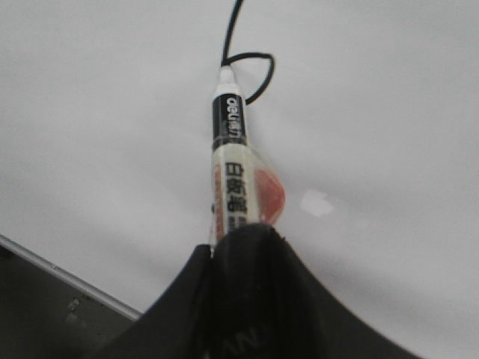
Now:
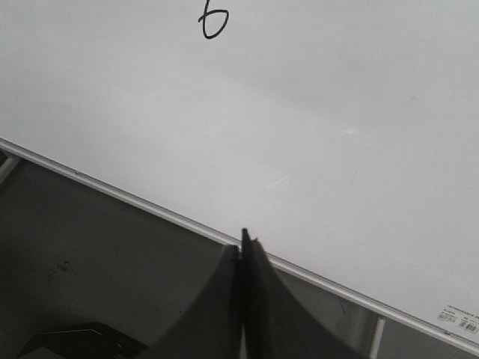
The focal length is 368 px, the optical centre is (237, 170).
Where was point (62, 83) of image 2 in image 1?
[12, 154]
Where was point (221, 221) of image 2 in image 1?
out of view
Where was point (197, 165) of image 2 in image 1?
hidden
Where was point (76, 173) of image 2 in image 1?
[53, 267]
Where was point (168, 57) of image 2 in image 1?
[163, 132]
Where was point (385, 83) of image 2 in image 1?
out of view
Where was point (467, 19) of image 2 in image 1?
out of view
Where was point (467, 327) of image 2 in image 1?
out of view
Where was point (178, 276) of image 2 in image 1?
hidden
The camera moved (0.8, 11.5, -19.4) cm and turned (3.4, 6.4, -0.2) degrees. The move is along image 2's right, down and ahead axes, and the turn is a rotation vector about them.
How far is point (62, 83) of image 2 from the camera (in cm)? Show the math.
Match in image 1: (12, 154)
Lens distortion: small
Without the rotation = (12, 154) rotated by (-3.4, -6.4, 0.2) degrees = (-49, 175)
Shift in x = -49 - 62 = -111 px
Pixels from centre = -49 - 237 = -286 px
Depth = (focal length × move right - pixels from centre × move ahead) / shift = (368 × 0.8 - (-286) × (-19.4)) / (-111) = (294.4 - 5548.4) / (-111) = -5254 / (-111) = 47.3 cm
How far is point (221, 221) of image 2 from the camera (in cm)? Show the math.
Match in image 1: out of view, so can't triangulate
Depth by eye ≈ 48.8 cm
